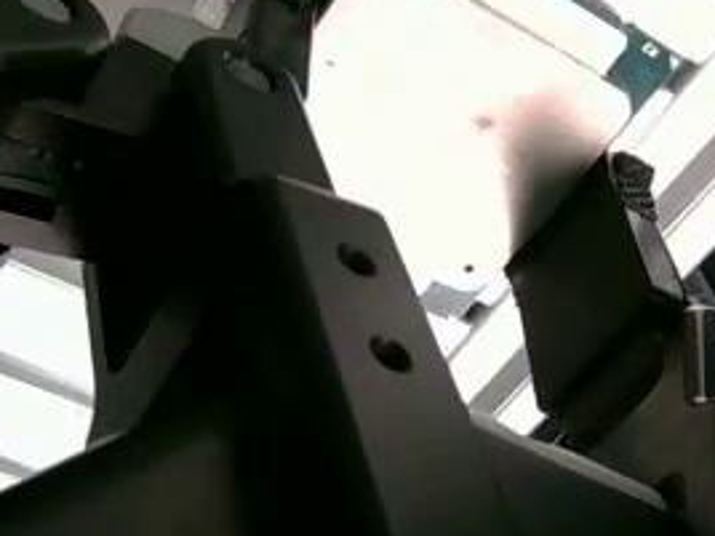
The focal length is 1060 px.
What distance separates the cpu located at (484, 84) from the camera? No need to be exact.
15 cm.
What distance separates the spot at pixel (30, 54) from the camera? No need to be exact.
10 cm.
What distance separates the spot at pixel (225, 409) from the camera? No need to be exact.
8 cm.
